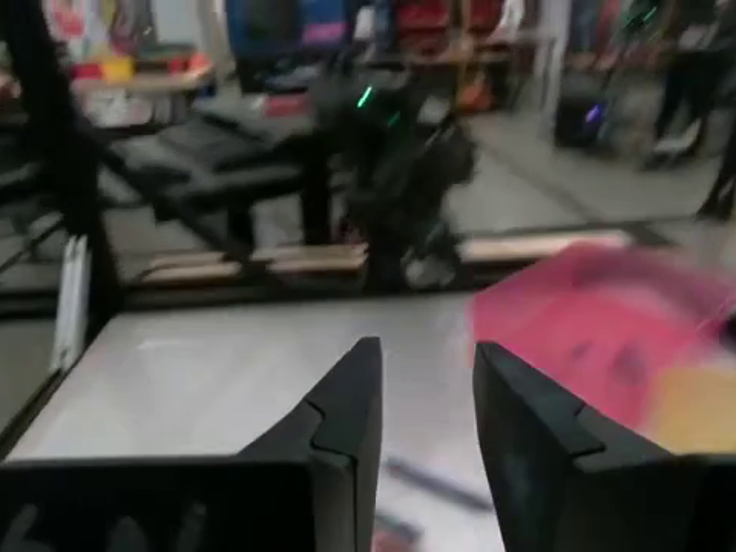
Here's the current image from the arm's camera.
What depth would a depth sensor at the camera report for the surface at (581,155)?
4367 mm.
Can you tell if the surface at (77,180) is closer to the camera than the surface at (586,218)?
Yes.
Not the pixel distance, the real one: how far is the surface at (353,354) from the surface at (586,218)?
3274 mm.
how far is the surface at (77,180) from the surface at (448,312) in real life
459 mm.
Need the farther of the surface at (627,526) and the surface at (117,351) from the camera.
The surface at (117,351).
